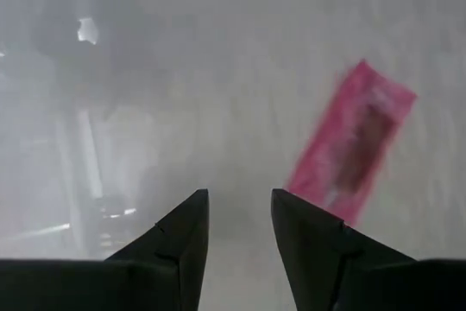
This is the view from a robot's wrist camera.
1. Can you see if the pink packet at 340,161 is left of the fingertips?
no
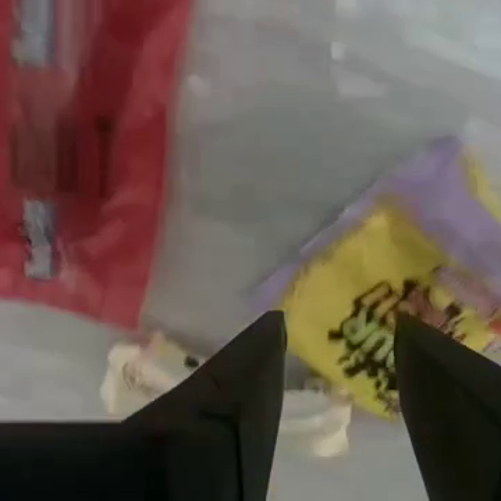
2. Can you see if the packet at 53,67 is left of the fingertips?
yes
